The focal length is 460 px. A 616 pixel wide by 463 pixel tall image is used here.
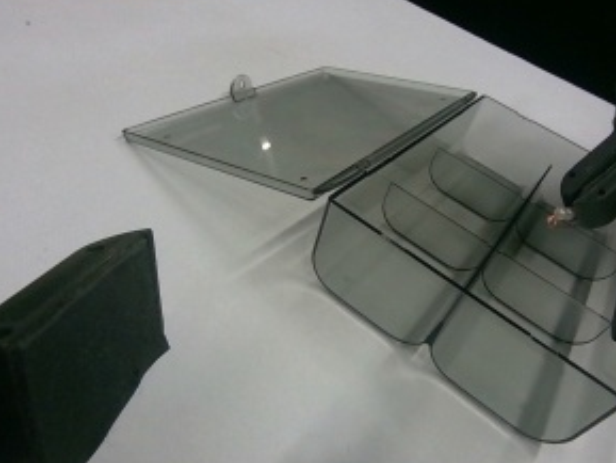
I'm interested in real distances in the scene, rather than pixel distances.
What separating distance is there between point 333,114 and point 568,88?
0.34 metres

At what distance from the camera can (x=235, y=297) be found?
191mm

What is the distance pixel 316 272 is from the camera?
0.666ft

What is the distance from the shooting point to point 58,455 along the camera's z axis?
65 mm

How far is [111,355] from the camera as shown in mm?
76

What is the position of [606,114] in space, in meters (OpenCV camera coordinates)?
(0.317, -0.125, 0.467)

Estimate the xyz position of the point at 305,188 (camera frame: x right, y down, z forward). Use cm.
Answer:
(-0.1, -1.7, 18.4)

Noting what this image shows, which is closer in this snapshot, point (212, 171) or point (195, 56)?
point (212, 171)

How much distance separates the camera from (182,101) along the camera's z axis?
0.29 metres

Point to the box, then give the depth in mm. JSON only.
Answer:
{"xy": [393, 280], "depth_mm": 176}

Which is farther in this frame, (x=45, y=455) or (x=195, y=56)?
(x=195, y=56)

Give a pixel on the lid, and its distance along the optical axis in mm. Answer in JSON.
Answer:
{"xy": [303, 129], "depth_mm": 296}

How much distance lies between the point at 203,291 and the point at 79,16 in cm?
25.9

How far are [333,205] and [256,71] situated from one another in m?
0.20

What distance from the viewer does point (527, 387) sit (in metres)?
0.16

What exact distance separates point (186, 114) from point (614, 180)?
0.23 metres

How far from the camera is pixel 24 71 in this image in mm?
272

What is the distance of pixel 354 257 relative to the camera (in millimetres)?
182

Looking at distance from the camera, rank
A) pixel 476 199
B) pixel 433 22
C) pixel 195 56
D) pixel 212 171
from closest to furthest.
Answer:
1. pixel 212 171
2. pixel 476 199
3. pixel 195 56
4. pixel 433 22
